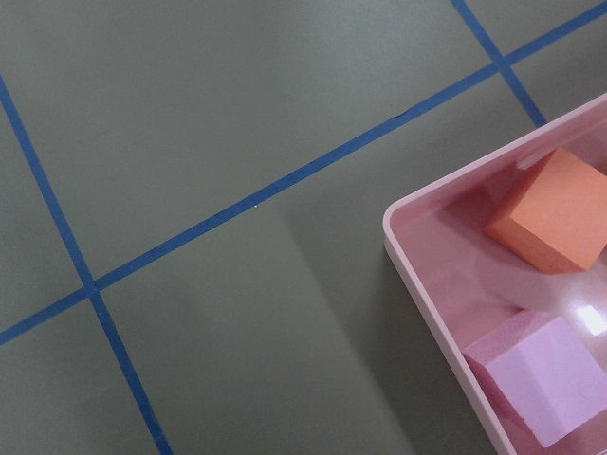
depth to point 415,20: 38.7 centimetres
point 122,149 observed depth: 39.2 centimetres
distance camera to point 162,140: 39.0 centimetres
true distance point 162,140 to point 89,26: 13.5 centimetres
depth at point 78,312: 37.8 centimetres
